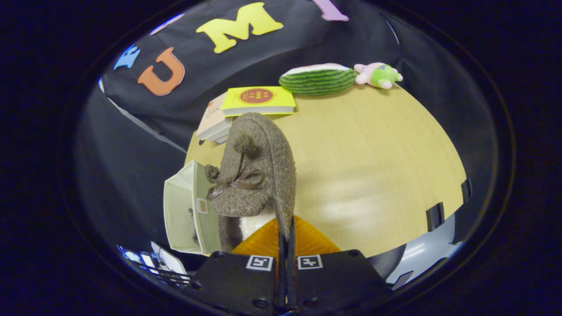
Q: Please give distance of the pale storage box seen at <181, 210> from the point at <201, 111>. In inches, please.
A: My estimate is 24.4in.
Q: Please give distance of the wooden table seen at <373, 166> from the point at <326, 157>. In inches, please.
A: My estimate is 5.1in.
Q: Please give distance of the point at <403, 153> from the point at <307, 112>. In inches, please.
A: My estimate is 13.9in.
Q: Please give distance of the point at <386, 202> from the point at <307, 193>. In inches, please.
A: My estimate is 7.9in.
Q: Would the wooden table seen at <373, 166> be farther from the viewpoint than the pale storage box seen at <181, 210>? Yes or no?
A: no
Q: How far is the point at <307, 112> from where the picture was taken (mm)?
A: I'd estimate 481mm.
